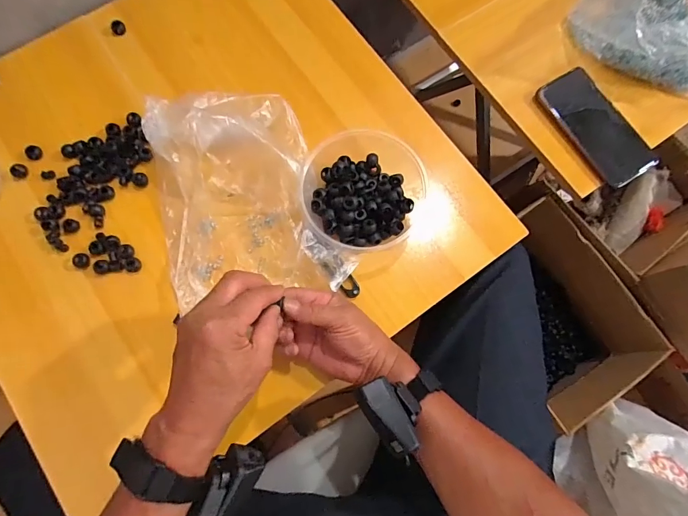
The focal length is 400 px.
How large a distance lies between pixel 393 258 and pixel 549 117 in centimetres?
28.1

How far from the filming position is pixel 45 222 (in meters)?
0.47

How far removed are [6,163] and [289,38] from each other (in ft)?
1.29

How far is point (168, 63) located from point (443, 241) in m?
0.43

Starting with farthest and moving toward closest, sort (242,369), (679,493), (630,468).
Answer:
(630,468) > (679,493) > (242,369)

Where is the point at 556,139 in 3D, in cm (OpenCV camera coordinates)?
(27.7, -15.3, 51.7)

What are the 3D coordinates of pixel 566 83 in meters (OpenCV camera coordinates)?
(0.389, -0.304, 0.695)

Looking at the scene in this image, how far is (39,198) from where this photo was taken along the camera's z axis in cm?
48.9

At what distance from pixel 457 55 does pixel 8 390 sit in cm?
68.0

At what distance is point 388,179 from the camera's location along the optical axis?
48.7 centimetres

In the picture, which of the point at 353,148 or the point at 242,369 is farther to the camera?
the point at 353,148

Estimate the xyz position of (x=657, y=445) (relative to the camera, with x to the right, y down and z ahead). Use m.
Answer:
(0.448, 0.268, 0.563)

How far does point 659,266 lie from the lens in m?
0.72

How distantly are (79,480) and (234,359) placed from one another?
10.39 inches

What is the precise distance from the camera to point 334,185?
0.48 metres

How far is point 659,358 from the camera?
724mm

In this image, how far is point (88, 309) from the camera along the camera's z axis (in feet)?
1.52

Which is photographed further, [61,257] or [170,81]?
[170,81]

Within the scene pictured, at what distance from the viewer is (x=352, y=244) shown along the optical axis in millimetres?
476

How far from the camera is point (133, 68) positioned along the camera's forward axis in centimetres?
53.4

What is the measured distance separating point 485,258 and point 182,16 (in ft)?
1.71

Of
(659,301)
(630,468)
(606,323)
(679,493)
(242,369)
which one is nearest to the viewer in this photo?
(242,369)

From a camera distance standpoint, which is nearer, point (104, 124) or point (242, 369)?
point (242, 369)
